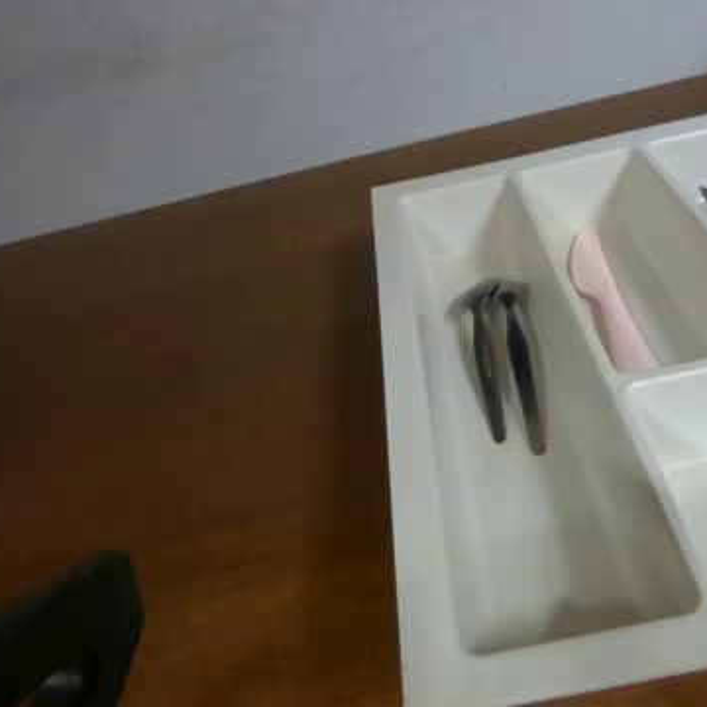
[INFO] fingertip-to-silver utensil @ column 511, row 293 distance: 28.7 cm
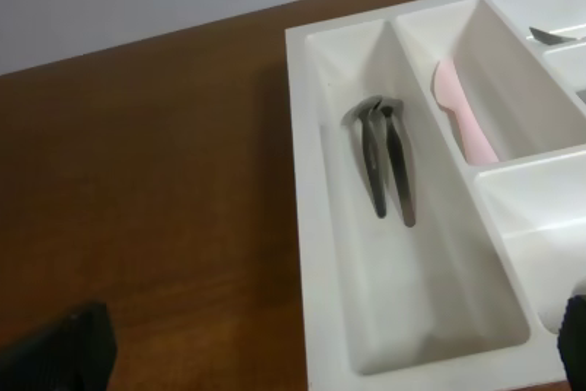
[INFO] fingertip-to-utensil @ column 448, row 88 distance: 32.0 cm
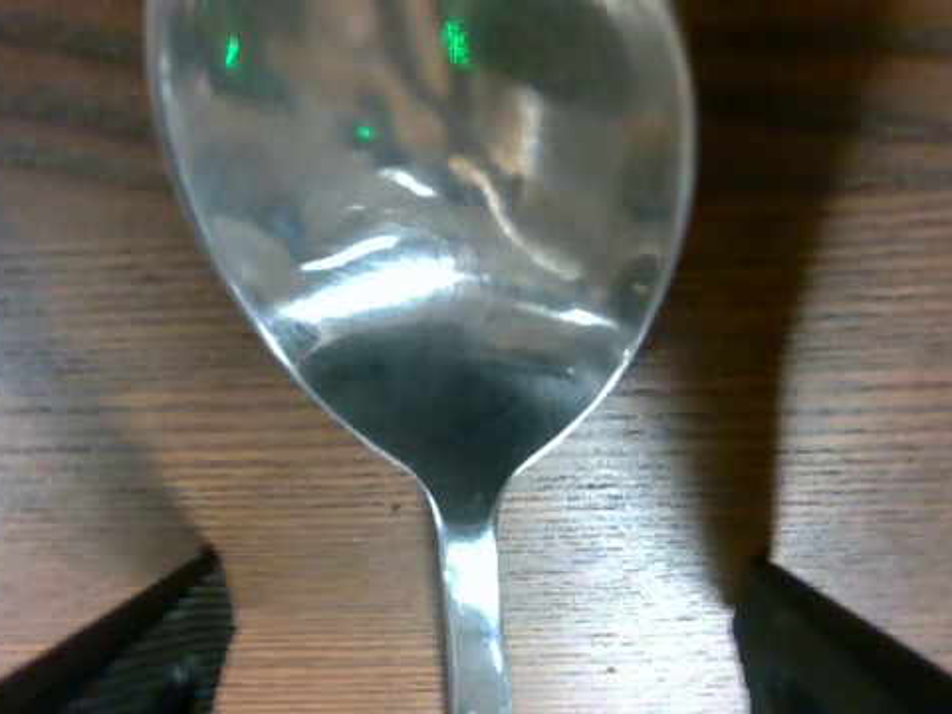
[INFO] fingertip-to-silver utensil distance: 6.5 cm
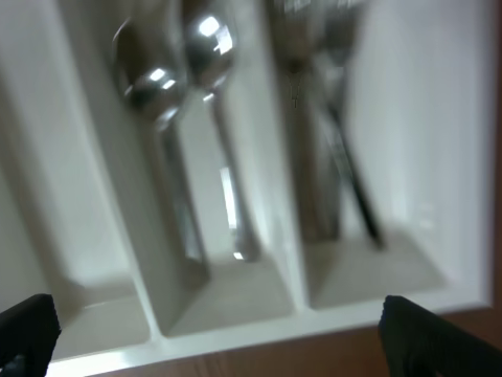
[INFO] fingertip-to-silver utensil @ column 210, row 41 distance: 18.6 cm
